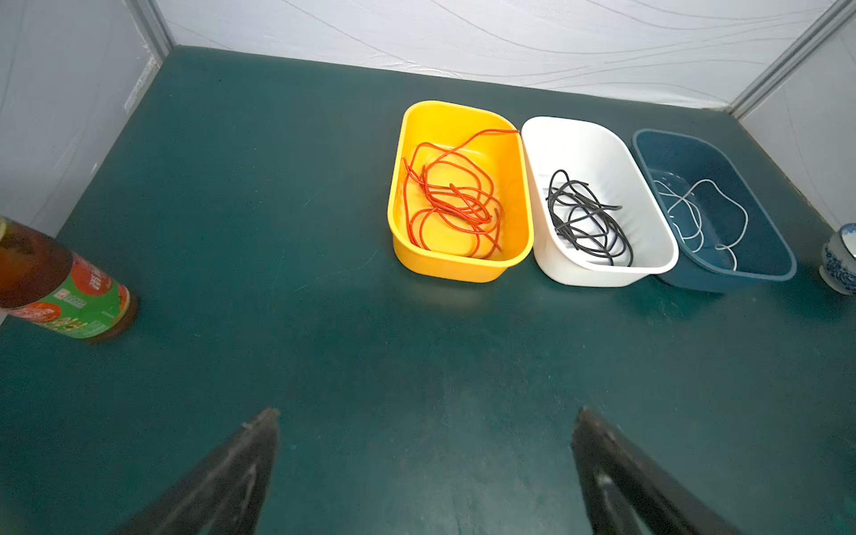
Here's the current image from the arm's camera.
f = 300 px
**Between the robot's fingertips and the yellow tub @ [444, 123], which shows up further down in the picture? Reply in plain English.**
In the picture, the robot's fingertips appear further down.

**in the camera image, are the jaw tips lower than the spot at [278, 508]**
No.

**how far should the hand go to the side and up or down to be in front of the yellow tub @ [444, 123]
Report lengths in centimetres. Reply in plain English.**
I'd say 3.8 cm right and 5.5 cm up.

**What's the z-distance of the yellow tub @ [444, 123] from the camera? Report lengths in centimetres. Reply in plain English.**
Approximately 44.1 cm.

